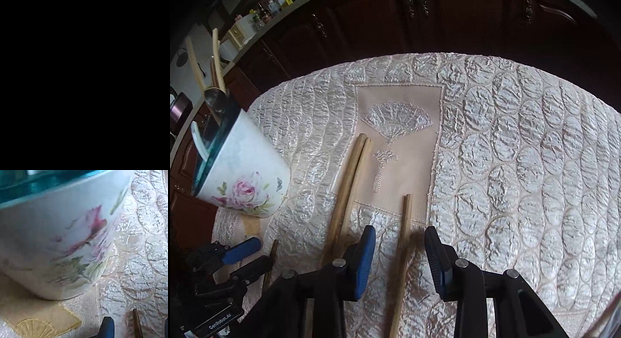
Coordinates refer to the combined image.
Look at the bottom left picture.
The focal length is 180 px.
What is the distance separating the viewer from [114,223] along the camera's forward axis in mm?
104

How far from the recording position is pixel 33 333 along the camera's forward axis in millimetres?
135

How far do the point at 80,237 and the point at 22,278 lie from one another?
0.05 meters

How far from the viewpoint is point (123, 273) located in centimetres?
15.7

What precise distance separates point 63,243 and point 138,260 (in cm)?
10.1

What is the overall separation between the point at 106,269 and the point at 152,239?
5.7cm

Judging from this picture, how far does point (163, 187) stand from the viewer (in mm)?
214

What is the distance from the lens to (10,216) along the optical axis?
0.06 meters

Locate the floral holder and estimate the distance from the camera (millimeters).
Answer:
(42, 237), 74 millimeters

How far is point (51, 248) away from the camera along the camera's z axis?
0.08 meters

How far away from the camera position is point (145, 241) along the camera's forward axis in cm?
17.3

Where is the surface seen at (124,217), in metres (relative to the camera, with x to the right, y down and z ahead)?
(0.042, -0.040, 0.193)

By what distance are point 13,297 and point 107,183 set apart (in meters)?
0.13

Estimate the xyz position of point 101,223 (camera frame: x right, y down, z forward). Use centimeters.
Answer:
(0.8, -1.5, 8.6)

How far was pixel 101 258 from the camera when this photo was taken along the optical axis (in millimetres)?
125

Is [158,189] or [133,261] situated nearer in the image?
[133,261]

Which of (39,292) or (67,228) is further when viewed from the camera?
(39,292)

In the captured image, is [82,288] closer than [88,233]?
No
